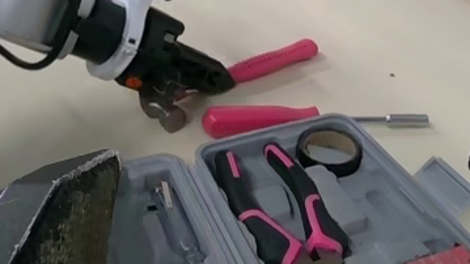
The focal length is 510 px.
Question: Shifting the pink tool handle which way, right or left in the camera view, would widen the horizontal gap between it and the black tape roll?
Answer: Left

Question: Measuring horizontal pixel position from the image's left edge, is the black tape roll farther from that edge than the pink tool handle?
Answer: Yes

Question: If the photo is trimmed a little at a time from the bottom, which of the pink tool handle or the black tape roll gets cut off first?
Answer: The black tape roll

